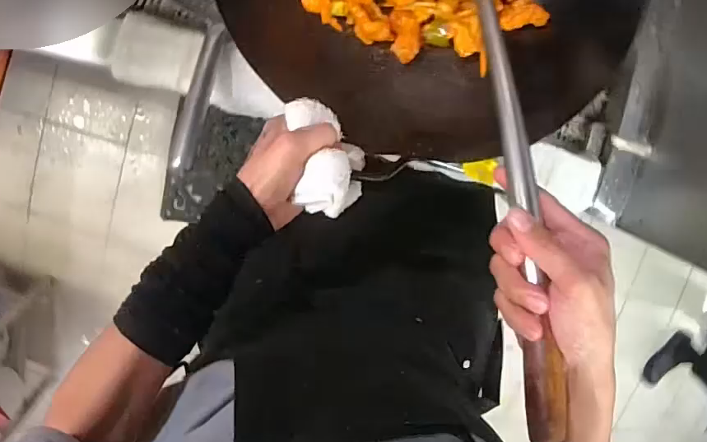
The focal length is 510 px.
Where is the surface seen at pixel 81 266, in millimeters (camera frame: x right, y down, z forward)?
(-895, 157, 1494)

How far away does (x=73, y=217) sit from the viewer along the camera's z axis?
57.17 inches

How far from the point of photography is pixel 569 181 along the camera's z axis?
2.392 ft

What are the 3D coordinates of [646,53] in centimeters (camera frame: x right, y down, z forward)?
(47.0, -26.4, 68.0)

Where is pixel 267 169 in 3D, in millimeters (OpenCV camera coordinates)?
(-69, -41, 405)

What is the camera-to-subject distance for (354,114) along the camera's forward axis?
48.6cm

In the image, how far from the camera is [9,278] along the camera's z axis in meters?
1.295

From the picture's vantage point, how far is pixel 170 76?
627 millimetres

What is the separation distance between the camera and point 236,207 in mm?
417

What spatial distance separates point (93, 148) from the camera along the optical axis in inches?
55.48

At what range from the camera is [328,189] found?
40.6 centimetres

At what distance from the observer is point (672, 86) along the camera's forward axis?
2.276 feet
